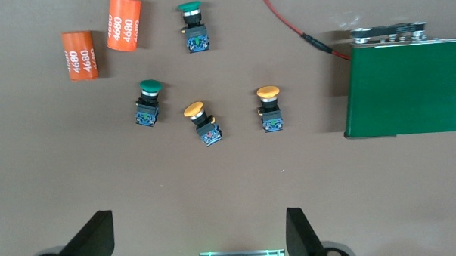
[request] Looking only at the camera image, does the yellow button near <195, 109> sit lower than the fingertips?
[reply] No.
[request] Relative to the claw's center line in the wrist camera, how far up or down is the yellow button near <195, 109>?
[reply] Up by 2.5 cm.
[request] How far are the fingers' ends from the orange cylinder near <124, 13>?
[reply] Roughly 37.7 cm.
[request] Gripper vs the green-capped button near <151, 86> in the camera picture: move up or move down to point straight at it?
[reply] Up.
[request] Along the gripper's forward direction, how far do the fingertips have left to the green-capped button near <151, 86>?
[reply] Roughly 34.9 cm.
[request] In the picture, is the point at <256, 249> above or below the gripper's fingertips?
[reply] Below.
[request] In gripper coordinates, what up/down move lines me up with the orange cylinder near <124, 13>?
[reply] Up by 17.9 cm.
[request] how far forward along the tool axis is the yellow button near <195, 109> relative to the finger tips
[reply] Roughly 35.5 cm.
